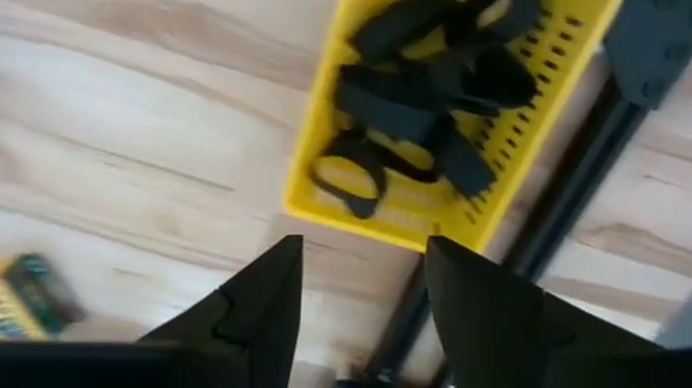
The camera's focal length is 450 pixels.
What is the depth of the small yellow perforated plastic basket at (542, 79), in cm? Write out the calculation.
Physical size ≈ 11.5 cm
Opposite edges: (323, 53), (555, 121)
Size in the image = √((555 - 323)² + (121 - 53)²) = 242 px
Depth = focal length · physical size / size in the image = 450 · 11.5 / 242 = 21.4 cm
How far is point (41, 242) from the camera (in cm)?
33.1
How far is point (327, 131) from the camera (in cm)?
25.1
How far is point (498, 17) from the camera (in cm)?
21.0
